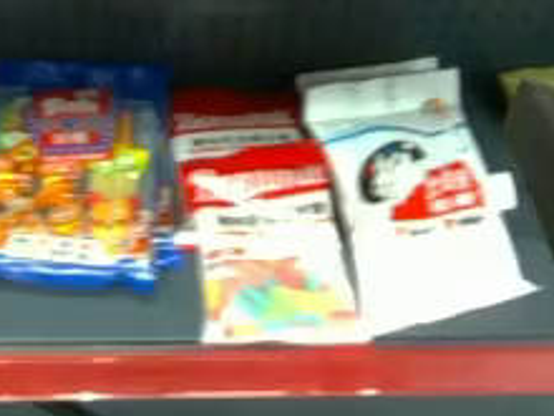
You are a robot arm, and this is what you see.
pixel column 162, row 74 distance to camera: 77.2 cm.
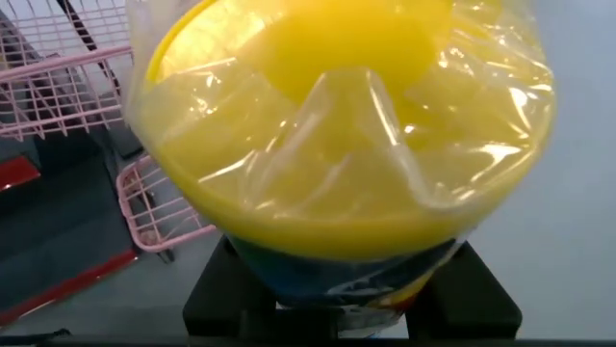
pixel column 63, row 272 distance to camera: 82.0 cm.
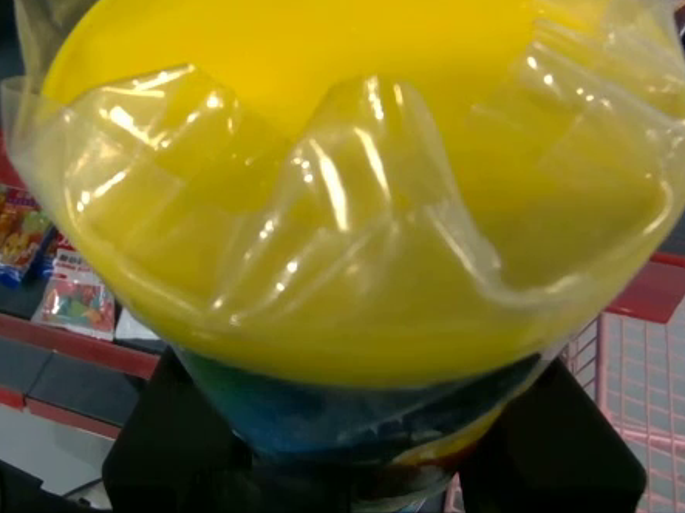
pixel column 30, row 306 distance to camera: 70.1 cm.
